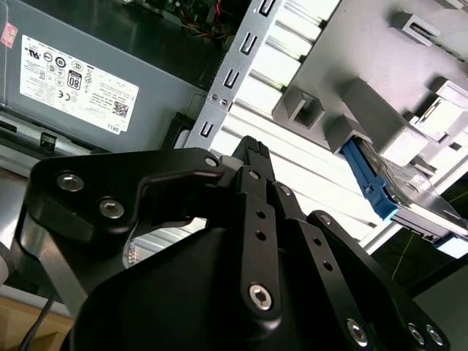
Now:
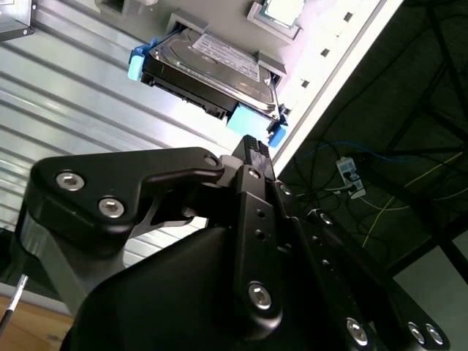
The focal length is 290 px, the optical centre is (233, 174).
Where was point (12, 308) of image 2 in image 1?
hidden
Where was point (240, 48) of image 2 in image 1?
hidden
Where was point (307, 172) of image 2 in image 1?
hidden
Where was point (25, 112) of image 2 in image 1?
hidden
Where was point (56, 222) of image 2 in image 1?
on the gripper
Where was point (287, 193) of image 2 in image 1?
on the gripper
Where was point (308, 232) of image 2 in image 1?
on the gripper
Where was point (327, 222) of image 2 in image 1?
on the gripper
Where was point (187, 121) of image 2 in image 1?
[321, 195]
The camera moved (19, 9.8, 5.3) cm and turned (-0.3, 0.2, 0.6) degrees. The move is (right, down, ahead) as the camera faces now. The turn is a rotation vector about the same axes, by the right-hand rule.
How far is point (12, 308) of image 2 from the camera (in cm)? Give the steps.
Same point in image 1: hidden, so can't triangulate
Depth by eye ≈ 67.9 cm
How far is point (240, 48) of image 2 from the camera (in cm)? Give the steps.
Same point in image 1: hidden, so can't triangulate
Depth by eye ≈ 31.6 cm
